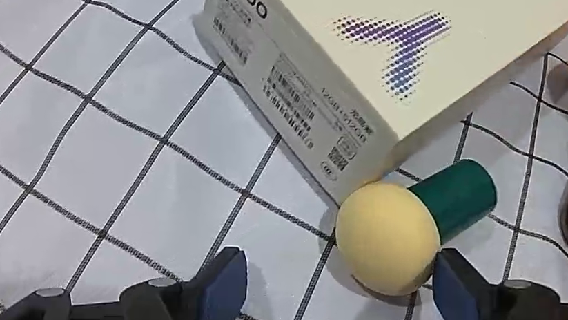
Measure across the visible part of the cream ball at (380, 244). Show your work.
Physical span: about 3.3 cm
Edges: (352, 273), (423, 202)
Span in the image = sqrt((423 - 352)^2 + (273 - 202)^2) = 100 px
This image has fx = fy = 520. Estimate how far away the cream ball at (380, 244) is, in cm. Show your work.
Distance = focal length * physical span / span in the image = 520 * 3.3 / 100 = 17.2 cm
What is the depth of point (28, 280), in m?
0.141
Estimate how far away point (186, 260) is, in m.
0.159
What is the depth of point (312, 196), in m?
0.187
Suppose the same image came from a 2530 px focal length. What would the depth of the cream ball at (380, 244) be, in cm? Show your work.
Distance = focal length * physical span / span in the image = 2530 * 3.3 / 100 = 83.5 cm
